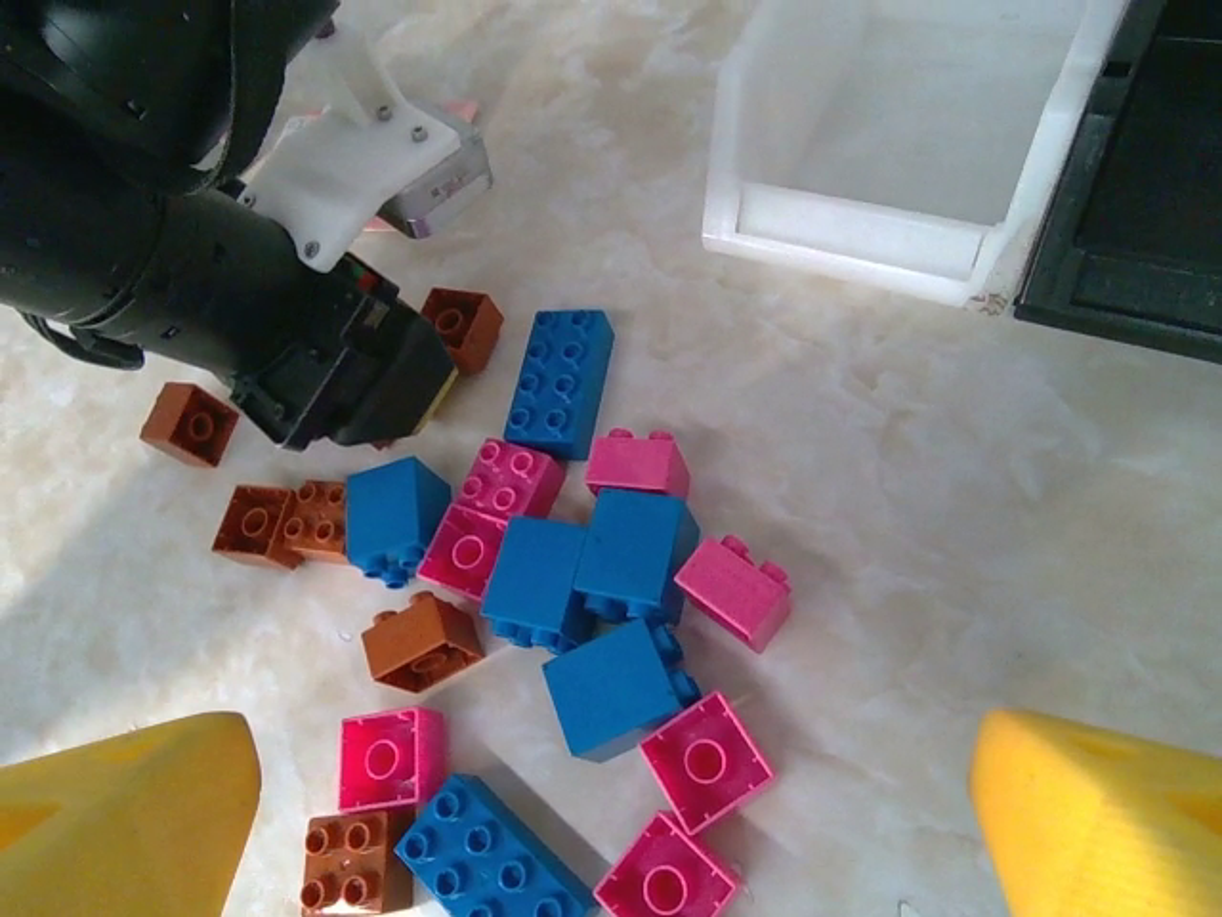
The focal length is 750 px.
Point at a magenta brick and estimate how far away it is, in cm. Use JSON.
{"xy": [745, 597], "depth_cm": 24.2}
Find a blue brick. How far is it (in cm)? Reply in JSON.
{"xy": [558, 396], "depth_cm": 30.7}
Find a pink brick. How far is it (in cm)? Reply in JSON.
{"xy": [711, 768], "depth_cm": 23.3}
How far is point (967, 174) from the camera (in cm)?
31.9
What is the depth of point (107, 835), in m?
0.067
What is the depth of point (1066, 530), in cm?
25.2
